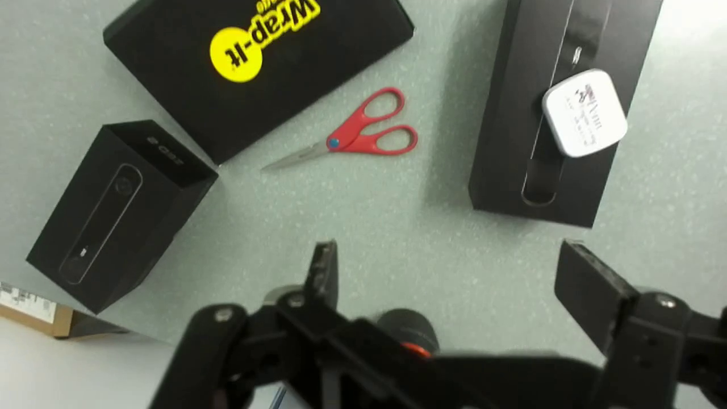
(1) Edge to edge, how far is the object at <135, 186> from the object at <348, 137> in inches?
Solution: 2.2
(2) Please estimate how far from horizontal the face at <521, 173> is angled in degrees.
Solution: 4
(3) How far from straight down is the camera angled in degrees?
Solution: 19
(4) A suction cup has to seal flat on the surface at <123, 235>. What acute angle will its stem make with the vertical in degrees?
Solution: 2
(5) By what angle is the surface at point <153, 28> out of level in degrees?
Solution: 10
